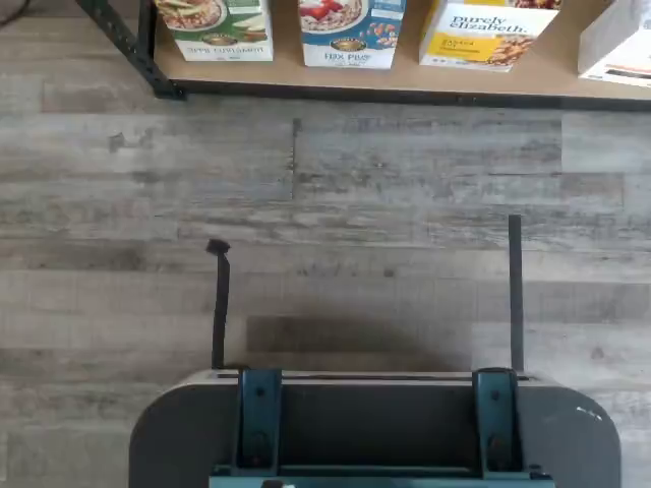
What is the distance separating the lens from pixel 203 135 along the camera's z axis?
97.4 cm

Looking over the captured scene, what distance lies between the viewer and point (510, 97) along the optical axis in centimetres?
92.1

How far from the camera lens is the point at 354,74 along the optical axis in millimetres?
899

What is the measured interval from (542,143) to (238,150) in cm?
48.1

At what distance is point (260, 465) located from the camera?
0.603m

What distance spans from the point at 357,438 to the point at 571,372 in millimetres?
474

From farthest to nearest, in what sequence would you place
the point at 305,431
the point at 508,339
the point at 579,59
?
the point at 508,339 > the point at 579,59 > the point at 305,431

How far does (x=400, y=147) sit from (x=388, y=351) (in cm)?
32.2

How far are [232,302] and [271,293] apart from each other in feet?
0.205

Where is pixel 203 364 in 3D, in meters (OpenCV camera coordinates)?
(-0.204, 0.171, 0.963)

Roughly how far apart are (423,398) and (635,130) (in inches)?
24.33

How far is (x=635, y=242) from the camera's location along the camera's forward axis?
96.8 cm

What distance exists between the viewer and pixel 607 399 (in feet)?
3.152

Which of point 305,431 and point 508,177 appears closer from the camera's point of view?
point 305,431

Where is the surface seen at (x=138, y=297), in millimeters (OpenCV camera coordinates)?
(-307, 66, 967)

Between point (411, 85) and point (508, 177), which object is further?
point (508, 177)

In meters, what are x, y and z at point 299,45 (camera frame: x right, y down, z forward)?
(-0.050, -0.307, 0.900)

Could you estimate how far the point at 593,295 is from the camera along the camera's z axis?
965 mm

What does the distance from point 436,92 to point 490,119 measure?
12.1 centimetres

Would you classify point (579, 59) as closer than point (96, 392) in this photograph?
Yes

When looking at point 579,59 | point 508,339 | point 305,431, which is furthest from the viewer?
point 508,339

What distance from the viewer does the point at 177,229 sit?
3.178 ft

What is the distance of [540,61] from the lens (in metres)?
0.900
